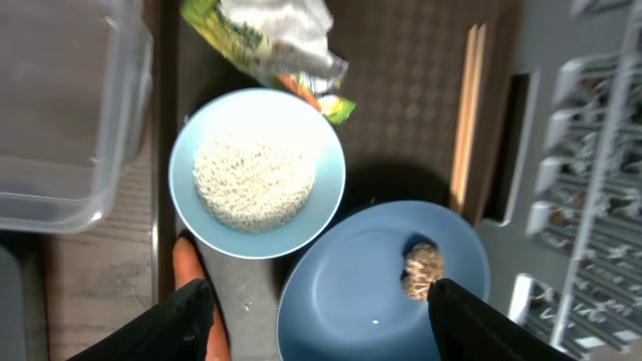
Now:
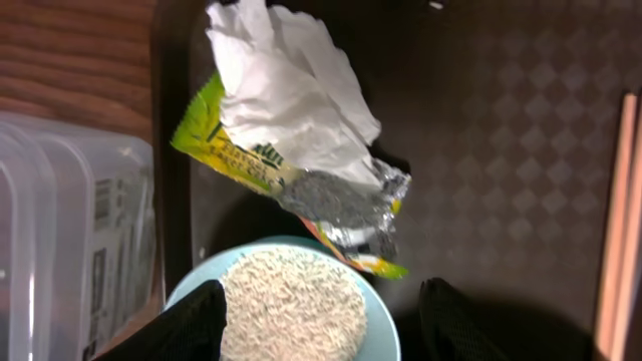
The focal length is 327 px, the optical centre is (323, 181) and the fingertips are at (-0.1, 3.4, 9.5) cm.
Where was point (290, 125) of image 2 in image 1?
[273, 10]
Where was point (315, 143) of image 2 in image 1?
[290, 25]
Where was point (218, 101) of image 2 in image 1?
out of view
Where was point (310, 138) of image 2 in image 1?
[286, 24]
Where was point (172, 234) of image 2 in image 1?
[163, 99]
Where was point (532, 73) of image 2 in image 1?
[421, 7]
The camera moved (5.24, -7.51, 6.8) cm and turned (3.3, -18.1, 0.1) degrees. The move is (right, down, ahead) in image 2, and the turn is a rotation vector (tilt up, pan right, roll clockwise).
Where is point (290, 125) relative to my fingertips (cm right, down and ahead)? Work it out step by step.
Same point in image 1: (273, 10)
Lens distortion: small
With the camera's turn undone = (273, 10) rotated by (-3.3, 18.1, -0.1) degrees = (377, 33)
Disparity in y = 33 - 125 = -92 px
Pixels from centre = 33 - 181 = -148 px
Depth = (focal length * move down - pixels from centre * move ahead) / disparity = (327 * (-7.51) - (-148) * 6.8) / (-92) = (-2455.77 - (-1006.4)) / (-92) = -1449.37 / (-92) = 15.8 cm
Right of the camera = (x - centre x) * depth / focal length = (290 - 323) * 15.8 / 327 = -1.6 cm
Down from the camera = (y - centre y) * depth / focal length = (125 - 181) * 15.8 / 327 = -2.7 cm
Offset = (right, down, depth) - fingertips = (-1.6, -2.7, 15.8) - (-0.1, 3.4, 9.5) = (-1.5, -6.1, 6.3) cm
Is that point where the fingertips would close? no
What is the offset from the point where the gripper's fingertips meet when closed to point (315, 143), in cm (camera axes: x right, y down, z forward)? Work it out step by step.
Same point in image 1: (290, 25)
Lens distortion: small
With the camera's turn undone = (290, 25) rotated by (-3.3, 18.1, -0.1) degrees = (394, 45)
Disparity in y = 45 - 143 = -98 px
Pixels from centre = 45 - 181 = -136 px
Depth = (focal length * move down - pixels from centre * move ahead) / disparity = (327 * (-7.51) - (-136) * 6.8) / (-98) = (-2455.77 - (-924.8)) / (-98) = -1530.97 / (-98) = 15.6 cm
Right of the camera = (x - centre x) * depth / focal length = (315 - 323) * 15.6 / 327 = -0.4 cm
Down from the camera = (y - centre y) * depth / focal length = (143 - 181) * 15.6 / 327 = -1.8 cm
Offset = (right, down, depth) - fingertips = (-0.4, -1.8, 15.6) - (-0.1, 3.4, 9.5) = (-0.3, -5.2, 6.1) cm
Is that point where the fingertips would close? no
